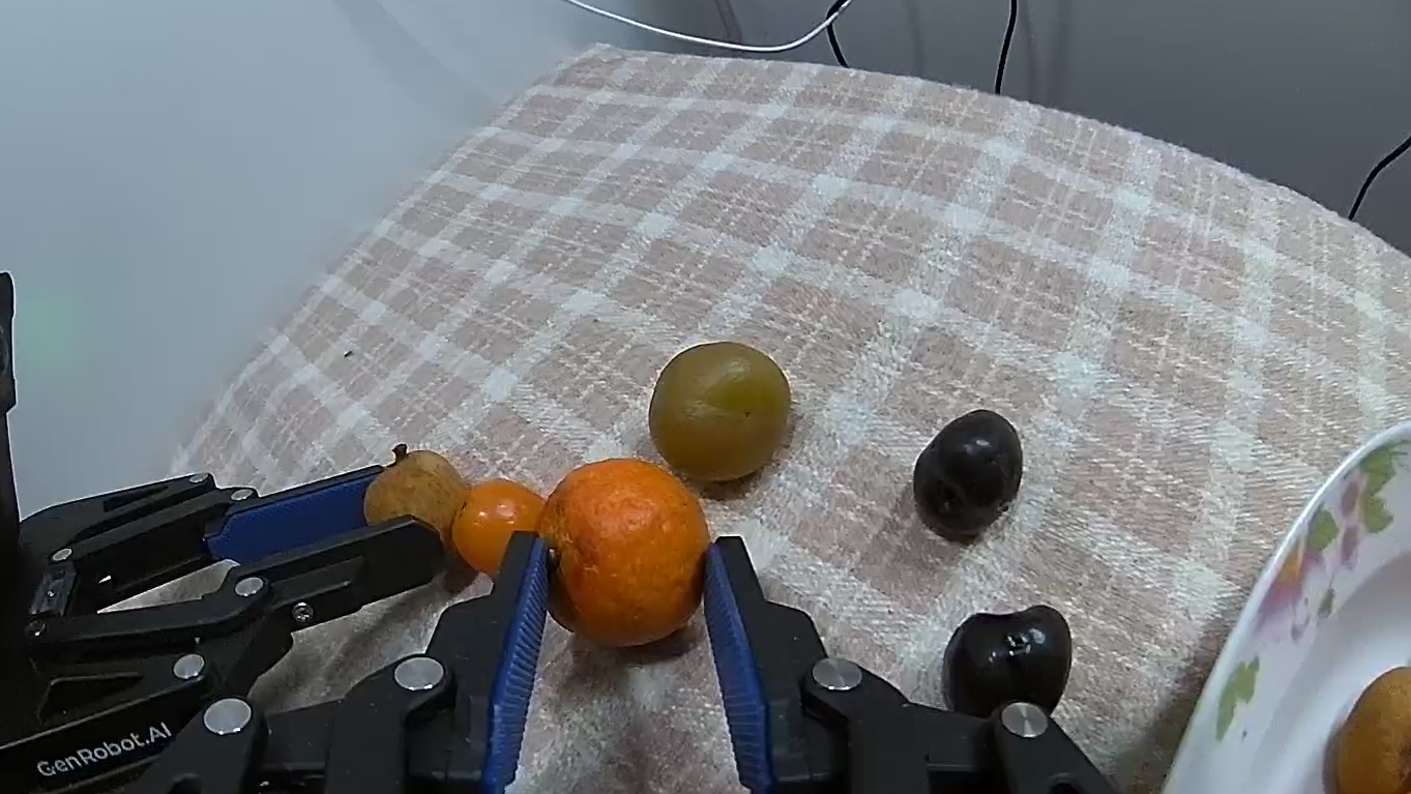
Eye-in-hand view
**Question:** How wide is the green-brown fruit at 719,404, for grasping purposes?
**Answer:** Around 3.2 cm

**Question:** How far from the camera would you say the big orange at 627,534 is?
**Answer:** Around 11.5 cm

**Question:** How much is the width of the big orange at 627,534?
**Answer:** Around 3.0 cm

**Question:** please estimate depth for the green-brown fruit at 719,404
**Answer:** Around 13.9 cm

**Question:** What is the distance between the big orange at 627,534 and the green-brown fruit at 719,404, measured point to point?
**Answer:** Around 3.9 cm

